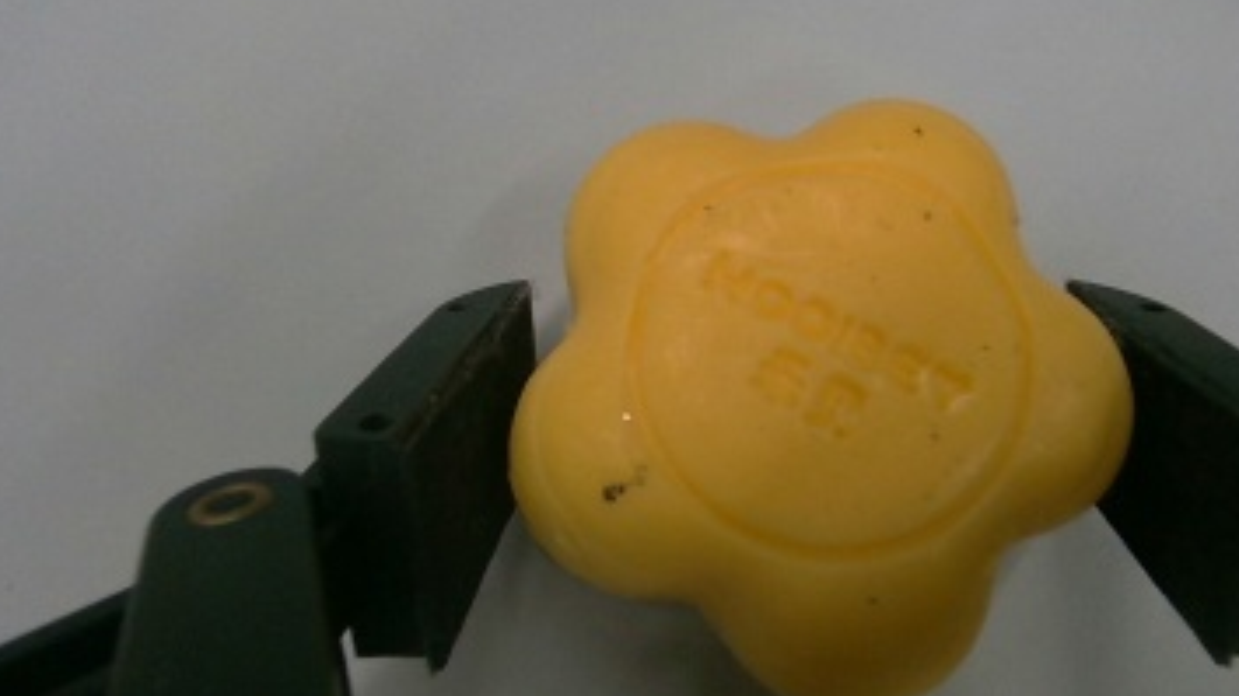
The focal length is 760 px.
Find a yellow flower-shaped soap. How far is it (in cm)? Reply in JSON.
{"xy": [824, 410], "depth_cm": 7.1}
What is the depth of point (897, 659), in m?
0.070
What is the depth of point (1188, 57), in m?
0.125
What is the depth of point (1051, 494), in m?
0.068
